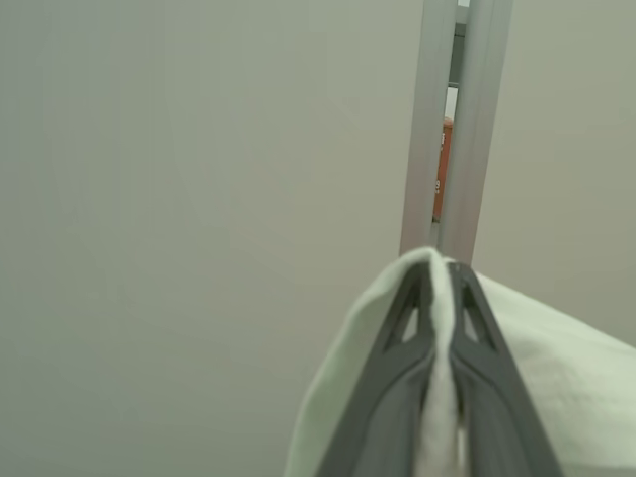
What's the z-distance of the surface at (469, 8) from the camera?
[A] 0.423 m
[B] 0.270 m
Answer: [A] 0.423 m
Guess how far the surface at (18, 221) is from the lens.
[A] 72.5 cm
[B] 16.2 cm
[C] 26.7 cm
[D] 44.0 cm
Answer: [D] 44.0 cm
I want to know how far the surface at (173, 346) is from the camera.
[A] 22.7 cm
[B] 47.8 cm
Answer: [B] 47.8 cm
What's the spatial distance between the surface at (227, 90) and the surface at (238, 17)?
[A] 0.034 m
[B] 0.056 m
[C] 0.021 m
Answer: [B] 0.056 m
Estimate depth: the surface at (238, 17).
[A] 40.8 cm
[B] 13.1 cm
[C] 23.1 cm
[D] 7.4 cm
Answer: [A] 40.8 cm
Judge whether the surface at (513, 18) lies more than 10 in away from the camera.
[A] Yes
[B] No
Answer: [A] Yes
